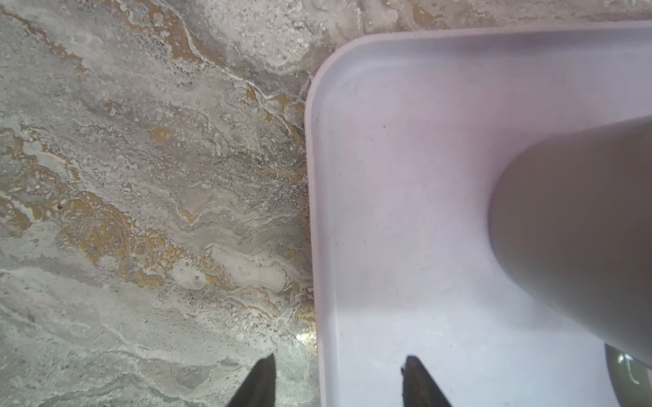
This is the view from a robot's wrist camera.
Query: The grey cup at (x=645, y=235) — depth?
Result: Looks like 7.3 cm.
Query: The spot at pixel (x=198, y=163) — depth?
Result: Looks like 15.4 cm.
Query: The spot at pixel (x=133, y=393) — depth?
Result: Looks like 16.2 cm.
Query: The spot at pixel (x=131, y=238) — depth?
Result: Looks like 15.7 cm.
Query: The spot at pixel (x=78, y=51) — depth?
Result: Looks like 15.2 cm.
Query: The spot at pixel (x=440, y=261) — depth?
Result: Looks like 15.2 cm.
